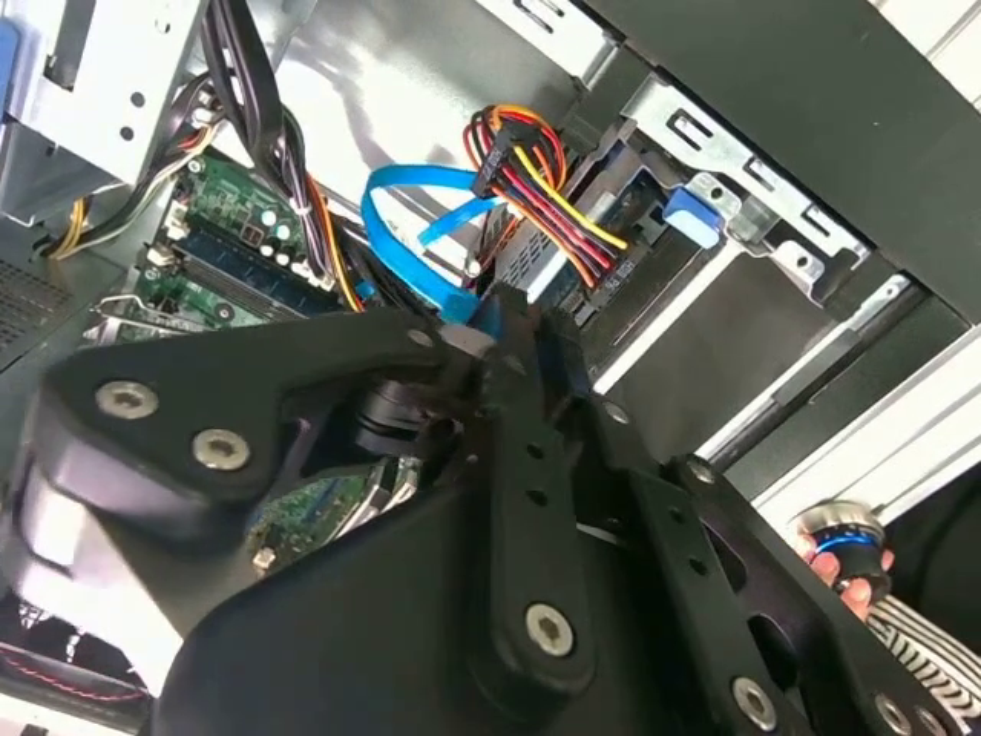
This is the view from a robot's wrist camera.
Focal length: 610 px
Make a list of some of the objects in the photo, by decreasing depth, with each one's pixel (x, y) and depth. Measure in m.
1. green circuit board: [215, 190]; 0.317 m
2. multicolored power cable: [528, 155]; 0.179 m
3. blue plastic latch: [684, 212]; 0.169 m

